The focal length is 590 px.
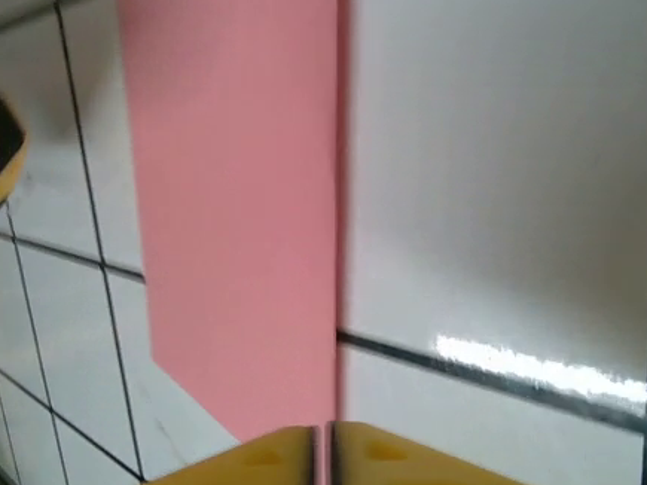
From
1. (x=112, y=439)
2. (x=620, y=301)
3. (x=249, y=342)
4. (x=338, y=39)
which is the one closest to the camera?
(x=620, y=301)

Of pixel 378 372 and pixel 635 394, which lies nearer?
pixel 635 394

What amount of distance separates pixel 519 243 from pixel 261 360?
0.092 meters

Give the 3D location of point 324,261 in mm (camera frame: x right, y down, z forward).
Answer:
(0, 5, 146)

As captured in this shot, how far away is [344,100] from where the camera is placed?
0.427 ft

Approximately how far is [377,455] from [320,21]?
0.092 m

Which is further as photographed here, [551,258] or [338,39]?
[338,39]

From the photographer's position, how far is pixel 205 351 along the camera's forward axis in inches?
7.71

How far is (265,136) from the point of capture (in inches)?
5.91

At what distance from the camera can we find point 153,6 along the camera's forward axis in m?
0.170

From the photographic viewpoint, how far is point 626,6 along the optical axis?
0.088 metres

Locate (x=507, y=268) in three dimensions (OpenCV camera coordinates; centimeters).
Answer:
(3.5, 0.5, 11.3)

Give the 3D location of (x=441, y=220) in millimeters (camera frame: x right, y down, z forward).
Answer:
(24, -4, 120)

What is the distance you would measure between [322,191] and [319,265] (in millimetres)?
19

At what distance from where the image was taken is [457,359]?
126mm

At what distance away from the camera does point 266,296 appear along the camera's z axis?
0.545 feet

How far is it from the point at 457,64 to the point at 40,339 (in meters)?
0.282

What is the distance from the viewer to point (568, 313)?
0.106 meters

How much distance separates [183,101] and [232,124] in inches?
0.91

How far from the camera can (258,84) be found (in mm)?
148

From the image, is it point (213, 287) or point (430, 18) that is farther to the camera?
point (213, 287)

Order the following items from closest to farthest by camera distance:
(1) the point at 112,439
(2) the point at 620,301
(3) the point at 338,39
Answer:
1. (2) the point at 620,301
2. (3) the point at 338,39
3. (1) the point at 112,439

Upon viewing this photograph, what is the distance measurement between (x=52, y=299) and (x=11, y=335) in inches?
3.50
